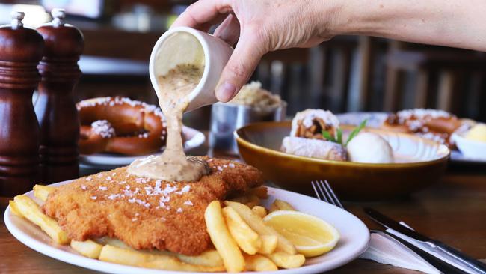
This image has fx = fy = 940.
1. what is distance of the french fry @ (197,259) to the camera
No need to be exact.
72 cm
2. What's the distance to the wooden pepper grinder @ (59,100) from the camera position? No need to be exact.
92 cm
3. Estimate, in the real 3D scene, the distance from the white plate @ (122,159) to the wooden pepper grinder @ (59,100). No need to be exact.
11 cm
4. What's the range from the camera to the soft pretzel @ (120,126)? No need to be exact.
110 cm
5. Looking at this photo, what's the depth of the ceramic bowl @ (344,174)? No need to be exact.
93 cm
